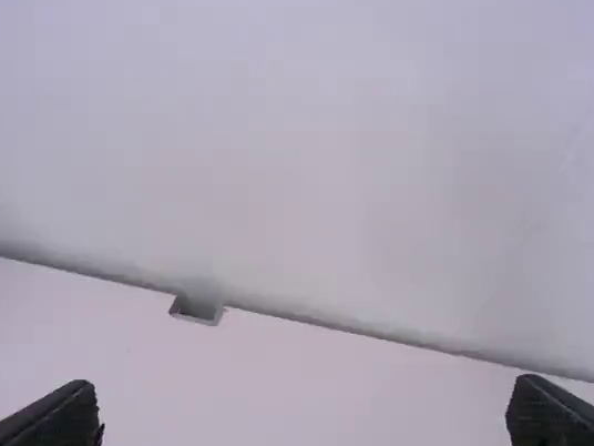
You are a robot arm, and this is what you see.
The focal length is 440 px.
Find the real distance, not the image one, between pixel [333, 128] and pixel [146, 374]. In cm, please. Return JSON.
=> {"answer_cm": 33.3}
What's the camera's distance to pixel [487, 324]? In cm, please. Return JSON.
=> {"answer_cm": 48.0}
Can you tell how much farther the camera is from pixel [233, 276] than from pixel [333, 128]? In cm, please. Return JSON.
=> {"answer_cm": 16.8}
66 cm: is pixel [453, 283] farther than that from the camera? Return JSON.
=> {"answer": false}
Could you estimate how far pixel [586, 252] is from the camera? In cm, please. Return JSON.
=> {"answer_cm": 38.5}
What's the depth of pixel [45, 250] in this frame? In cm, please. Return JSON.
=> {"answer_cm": 58.9}
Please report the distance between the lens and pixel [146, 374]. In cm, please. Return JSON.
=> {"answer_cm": 47.4}
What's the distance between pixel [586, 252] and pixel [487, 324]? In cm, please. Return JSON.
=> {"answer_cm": 13.8}
